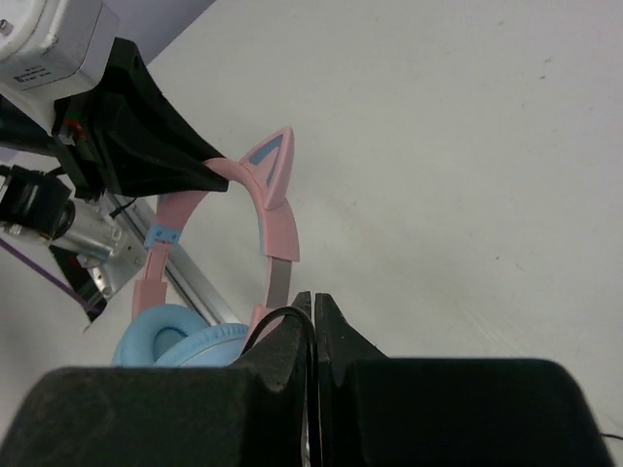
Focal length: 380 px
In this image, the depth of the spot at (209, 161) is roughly 0.295 m.
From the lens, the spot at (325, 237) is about 0.489 m away.
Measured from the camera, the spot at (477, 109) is 0.490 m away.
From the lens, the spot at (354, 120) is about 0.536 m away.
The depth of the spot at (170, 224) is 0.342 m.
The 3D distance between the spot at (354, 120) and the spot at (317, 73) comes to 0.111 m.
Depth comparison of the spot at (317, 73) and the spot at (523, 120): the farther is the spot at (317, 73).
